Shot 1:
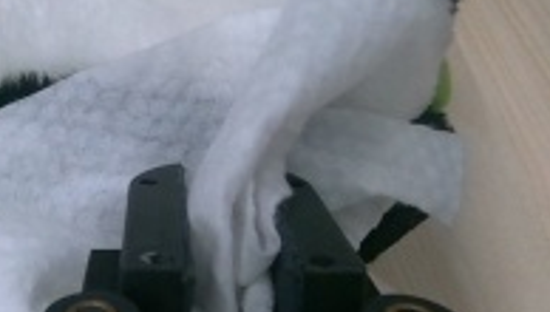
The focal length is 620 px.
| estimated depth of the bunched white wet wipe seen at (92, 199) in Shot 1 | 12 centimetres |
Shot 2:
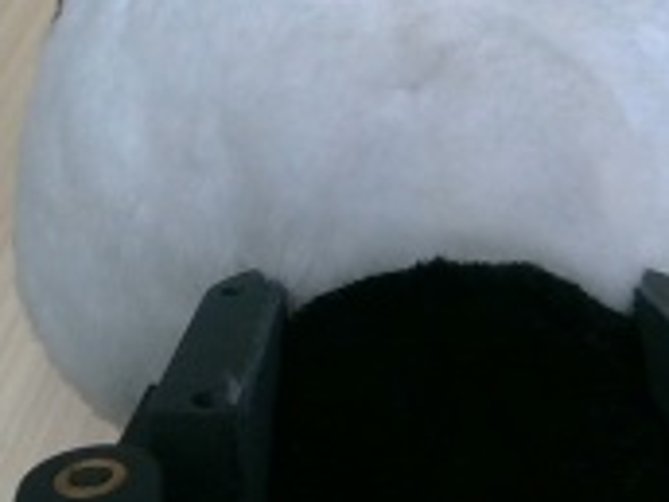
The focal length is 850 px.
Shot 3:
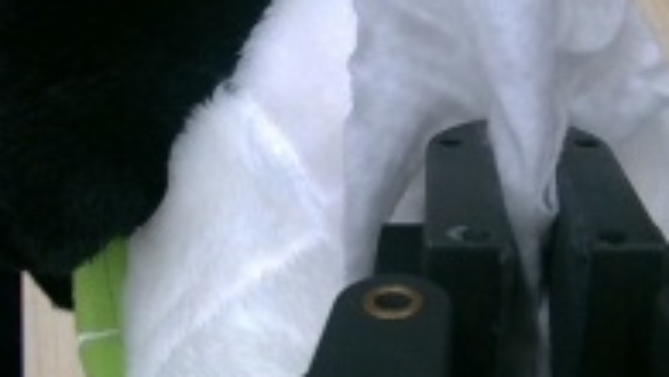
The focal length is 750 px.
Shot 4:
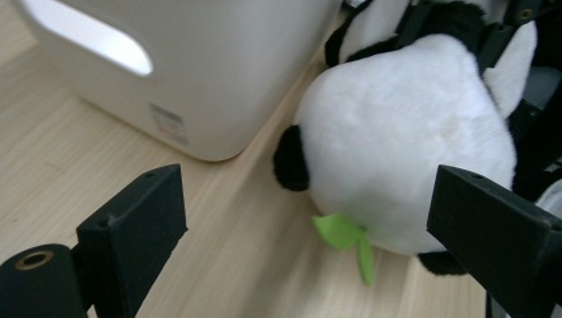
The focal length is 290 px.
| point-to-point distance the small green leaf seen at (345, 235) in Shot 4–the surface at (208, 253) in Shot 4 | 10 centimetres |
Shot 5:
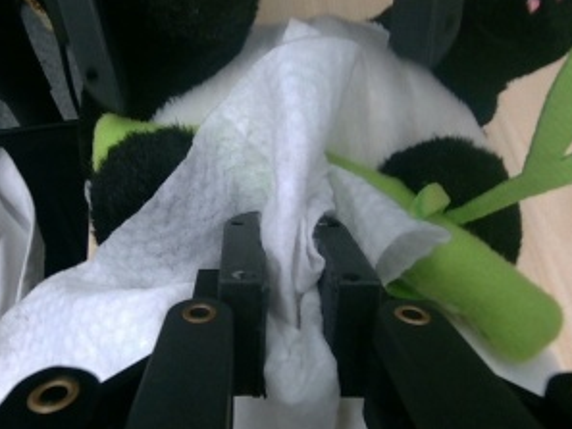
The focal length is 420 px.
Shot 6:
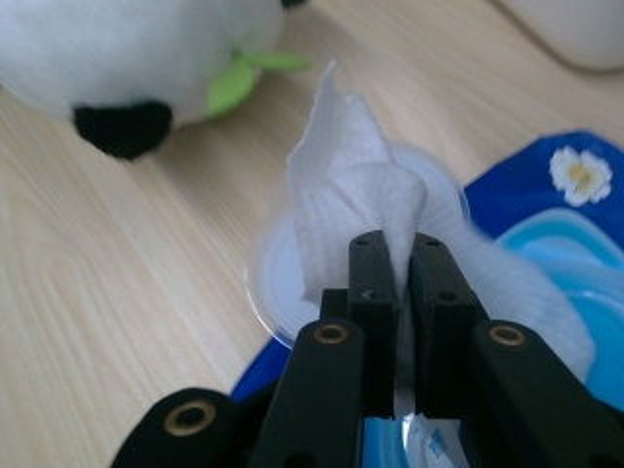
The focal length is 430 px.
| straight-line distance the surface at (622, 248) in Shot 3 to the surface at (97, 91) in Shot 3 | 11 centimetres |
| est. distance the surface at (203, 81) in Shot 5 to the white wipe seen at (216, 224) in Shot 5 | 5 centimetres |
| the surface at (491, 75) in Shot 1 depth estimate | 26 centimetres |
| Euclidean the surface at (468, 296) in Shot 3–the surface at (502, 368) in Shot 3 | 1 centimetre |
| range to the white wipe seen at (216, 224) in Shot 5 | 9 centimetres |
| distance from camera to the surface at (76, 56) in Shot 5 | 10 centimetres |
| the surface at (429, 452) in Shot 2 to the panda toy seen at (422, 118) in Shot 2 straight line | 4 centimetres |
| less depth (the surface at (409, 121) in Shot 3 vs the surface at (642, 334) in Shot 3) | the surface at (642, 334) in Shot 3 |
